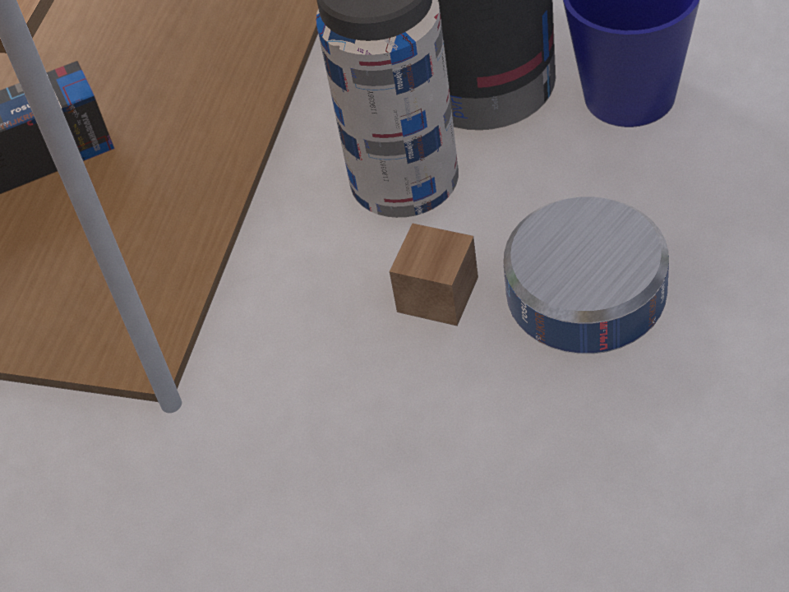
Roughly how far is the cube at (434, 274) from the can at (586, 275) in the actual scene (centimeters)? Number only. 7.8
the depth at the point at (168, 574) (centimeters)? Number only. 68.5
How far is the cube at (434, 274) from where the picture was taken (centimeters)? Number only. 73.7
Tell me how far into the scene the can at (586, 275) sits, measured from the camera. In centimeters, please. Number only. 72.4
does the point at (206, 30) sit further than 41 cm away from the lens Yep
What's the distance from my viewpoint to the point at (441, 77) (centimeters)? Number only. 74.7
